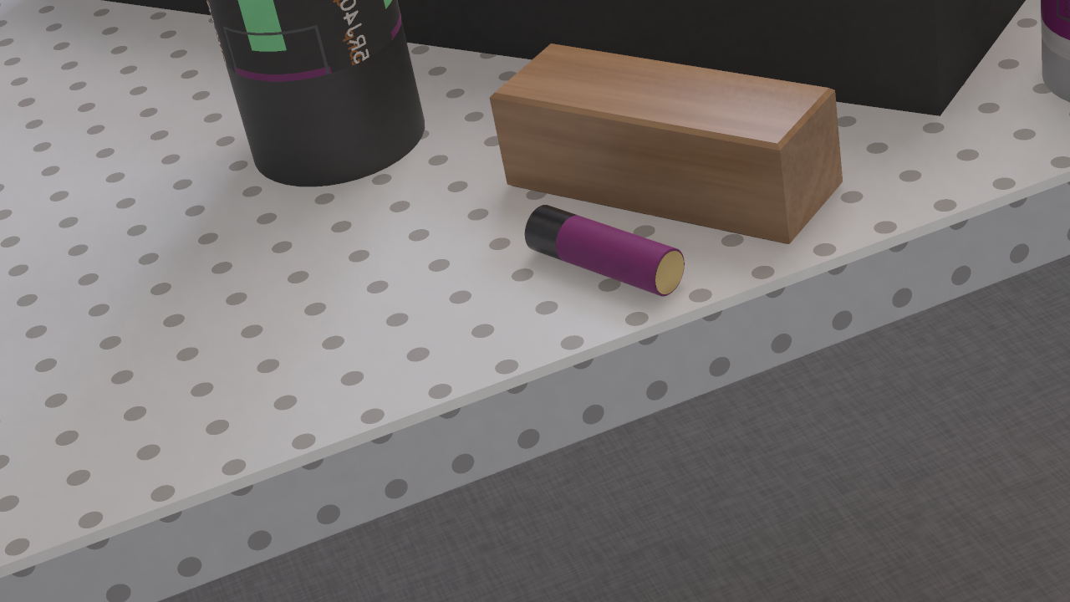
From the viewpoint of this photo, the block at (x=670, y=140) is 55 cm away.
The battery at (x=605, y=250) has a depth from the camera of 54 cm.
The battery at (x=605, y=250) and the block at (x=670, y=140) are 4 cm apart.
